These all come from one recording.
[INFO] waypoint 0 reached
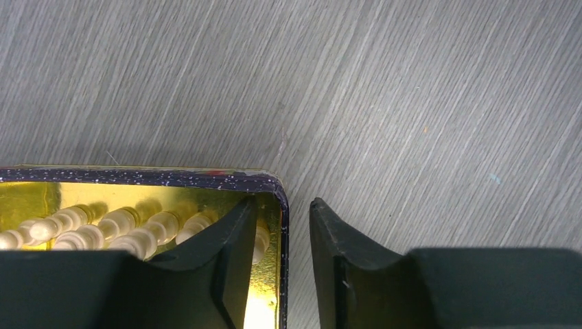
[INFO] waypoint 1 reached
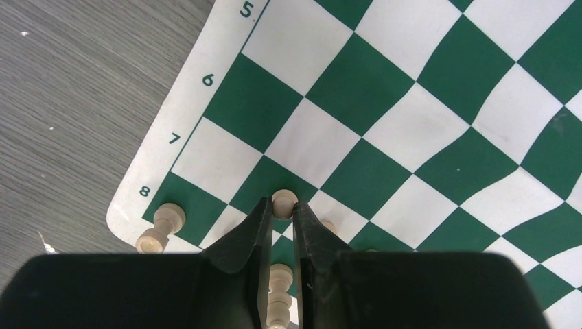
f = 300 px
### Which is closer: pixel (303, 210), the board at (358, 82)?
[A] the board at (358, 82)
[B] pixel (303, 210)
B

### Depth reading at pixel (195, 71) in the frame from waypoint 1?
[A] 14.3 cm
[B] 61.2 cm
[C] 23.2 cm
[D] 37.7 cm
A

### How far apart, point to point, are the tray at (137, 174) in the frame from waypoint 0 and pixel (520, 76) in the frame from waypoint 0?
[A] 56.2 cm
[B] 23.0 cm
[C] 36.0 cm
B

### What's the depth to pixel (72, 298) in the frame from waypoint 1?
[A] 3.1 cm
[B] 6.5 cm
A

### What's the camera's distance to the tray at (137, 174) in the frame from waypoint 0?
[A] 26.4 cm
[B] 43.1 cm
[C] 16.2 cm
C

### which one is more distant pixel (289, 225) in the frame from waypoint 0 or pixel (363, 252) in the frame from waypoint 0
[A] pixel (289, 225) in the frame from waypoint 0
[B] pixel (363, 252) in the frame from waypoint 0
A

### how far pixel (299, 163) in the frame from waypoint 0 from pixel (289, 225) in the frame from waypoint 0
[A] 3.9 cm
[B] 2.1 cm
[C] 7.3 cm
A

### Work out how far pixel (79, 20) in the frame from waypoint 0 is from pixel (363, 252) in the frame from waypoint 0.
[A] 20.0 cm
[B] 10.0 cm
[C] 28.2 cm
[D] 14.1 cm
A

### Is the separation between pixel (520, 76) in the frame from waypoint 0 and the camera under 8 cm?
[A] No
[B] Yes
A

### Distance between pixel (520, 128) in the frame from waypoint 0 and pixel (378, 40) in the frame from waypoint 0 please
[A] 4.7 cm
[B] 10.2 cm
B

